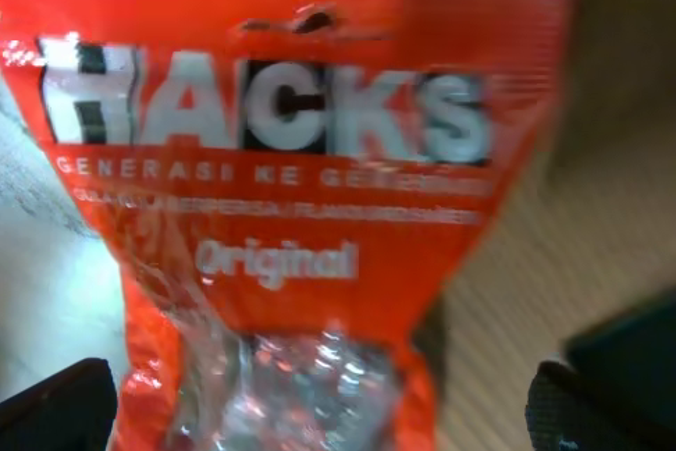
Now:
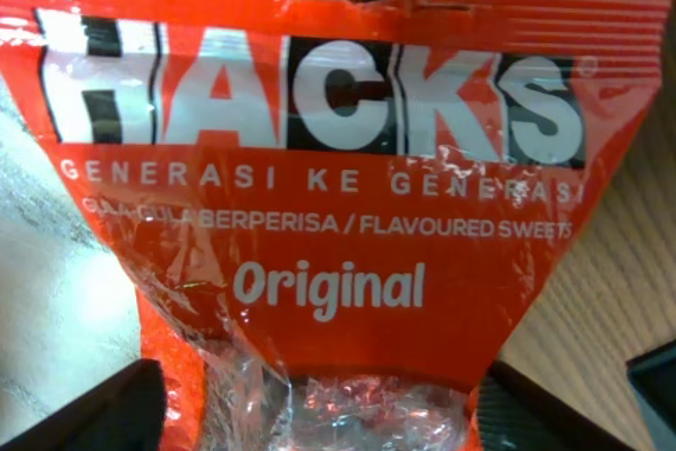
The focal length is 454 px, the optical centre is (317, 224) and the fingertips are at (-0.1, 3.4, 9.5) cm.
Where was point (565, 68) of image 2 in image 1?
[472, 85]
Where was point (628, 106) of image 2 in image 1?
[528, 116]
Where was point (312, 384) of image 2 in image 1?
[263, 342]
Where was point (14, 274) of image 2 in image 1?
[13, 257]
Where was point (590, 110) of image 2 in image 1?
[495, 119]
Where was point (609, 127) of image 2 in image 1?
[512, 133]
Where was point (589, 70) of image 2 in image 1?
[493, 86]
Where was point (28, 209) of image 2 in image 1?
[26, 200]
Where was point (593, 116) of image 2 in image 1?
[498, 123]
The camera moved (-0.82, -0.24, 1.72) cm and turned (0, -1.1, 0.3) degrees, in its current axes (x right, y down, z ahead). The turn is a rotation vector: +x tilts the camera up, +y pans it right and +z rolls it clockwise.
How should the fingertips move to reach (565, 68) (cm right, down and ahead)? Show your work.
Same point in image 1: (472, 85)
Lens distortion: small
Without the rotation = (472, 85) rotated by (0, 1.1, -0.3) degrees = (481, 83)
Parallax in x = 481 − 565 = -84 px
Pixels from centre = 481 − 317 = 164 px
Depth = (focal length × move right − pixels from centre × move ahead) ÷ parallax = (454 × (-0.82) − 164 × 1.72) ÷ (-84) = (-372.28 − 282.08) ÷ (-84) = -654.36 ÷ (-84) = 7.8 cm
Right of the camera = (x − centre x) × depth ÷ focal length = (565 − 317) × 7.8 ÷ 454 = 4.3 cm
Down from the camera = (y − centre y) × depth ÷ focal length = (68 − 224) × 7.8 ÷ 454 = -2.7 cm
From the fingertips = (right, down, depth) − fingertips = (4.3, -2.7, 7.8) − (-0.1, 3.4, 9.5) = (4.4, -6.1, -1.7) cm
Between the fingers? no
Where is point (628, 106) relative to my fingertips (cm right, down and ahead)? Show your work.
Same point in image 1: (528, 116)
Lens distortion: small
Without the rotation = (528, 116) rotated by (0, 1.1, -0.3) degrees = (538, 114)
Parallax in x = 538 − 628 = -90 px
Pixels from centre = 538 − 317 = 221 px
Depth = (focal length × move right − pixels from centre × move ahead) ÷ parallax = (454 × (-0.82) − 221 × 1.72) ÷ (-90) = (-372.28 − 380.12) ÷ (-90) = -752.4 ÷ (-90) = 8.4 cm
Right of the camera = (x − centre x) × depth ÷ focal length = (628 − 317) × 8.4 ÷ 454 = 5.8 cm
Down from the camera = (y − centre y) × depth ÷ focal length = (106 − 224) × 8.4 ÷ 454 = -2.2 cm
From the fingertips = (right, down, depth) − fingertips = (5.8, -2.2, 8.4) − (-0.1, 3.4, 9.5) = (5.9, -5.6, -1.1) cm
Between the fingers? no
